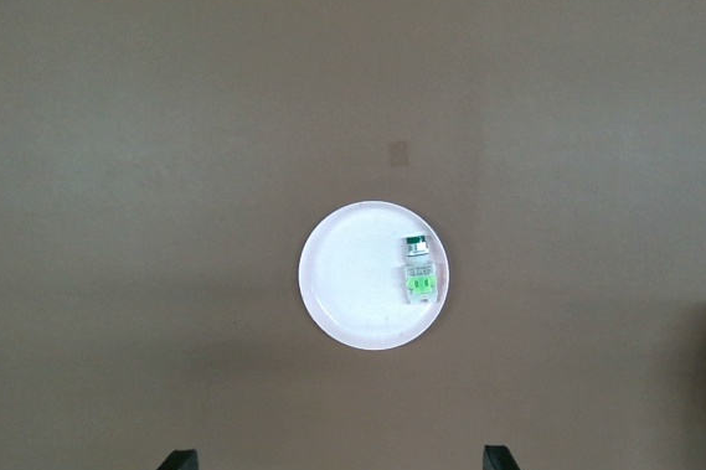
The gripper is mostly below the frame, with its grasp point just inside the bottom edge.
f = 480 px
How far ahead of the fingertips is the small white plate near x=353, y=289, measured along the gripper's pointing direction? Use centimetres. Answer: 44.7 cm
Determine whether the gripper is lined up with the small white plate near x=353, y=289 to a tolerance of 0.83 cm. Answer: no
